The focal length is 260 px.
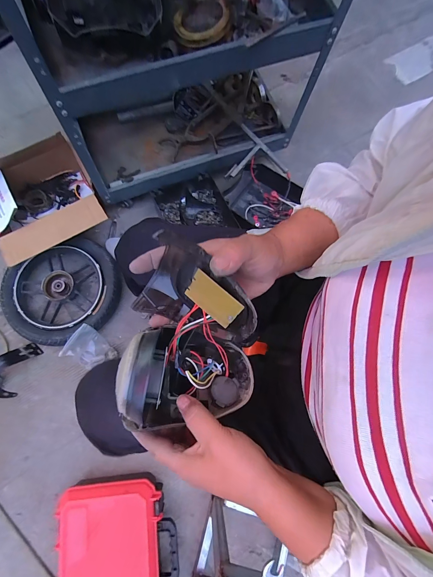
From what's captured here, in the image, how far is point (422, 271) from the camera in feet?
0.630

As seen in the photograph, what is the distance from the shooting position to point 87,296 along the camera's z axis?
83.9 centimetres

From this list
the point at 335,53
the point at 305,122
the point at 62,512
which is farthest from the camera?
the point at 335,53

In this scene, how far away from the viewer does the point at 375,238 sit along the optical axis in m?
0.221

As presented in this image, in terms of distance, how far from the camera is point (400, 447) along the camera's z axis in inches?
6.56

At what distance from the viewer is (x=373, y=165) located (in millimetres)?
316

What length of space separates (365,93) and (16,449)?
1.858m

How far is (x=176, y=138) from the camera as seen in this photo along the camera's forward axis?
956mm

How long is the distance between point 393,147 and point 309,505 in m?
0.336

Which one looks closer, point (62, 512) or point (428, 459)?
point (428, 459)

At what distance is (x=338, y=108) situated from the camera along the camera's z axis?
3.847ft

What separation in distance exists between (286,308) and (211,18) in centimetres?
66.1

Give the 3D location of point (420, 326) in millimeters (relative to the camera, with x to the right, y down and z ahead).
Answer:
(135, 27, 184)

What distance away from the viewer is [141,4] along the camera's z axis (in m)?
0.638

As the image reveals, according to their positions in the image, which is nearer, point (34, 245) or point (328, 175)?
point (328, 175)

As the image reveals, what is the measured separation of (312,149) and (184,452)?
1171 mm

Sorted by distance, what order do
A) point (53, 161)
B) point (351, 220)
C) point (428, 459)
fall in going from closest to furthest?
point (428, 459) → point (351, 220) → point (53, 161)

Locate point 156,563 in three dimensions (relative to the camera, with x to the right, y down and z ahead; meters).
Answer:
(-0.153, 0.696, 0.595)

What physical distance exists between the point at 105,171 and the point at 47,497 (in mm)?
1010

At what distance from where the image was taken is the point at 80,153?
67.7 cm

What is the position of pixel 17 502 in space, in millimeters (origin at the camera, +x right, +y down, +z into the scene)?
(-566, 610, 660)

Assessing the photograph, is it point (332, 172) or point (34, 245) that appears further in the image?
point (34, 245)

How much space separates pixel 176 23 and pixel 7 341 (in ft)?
3.168
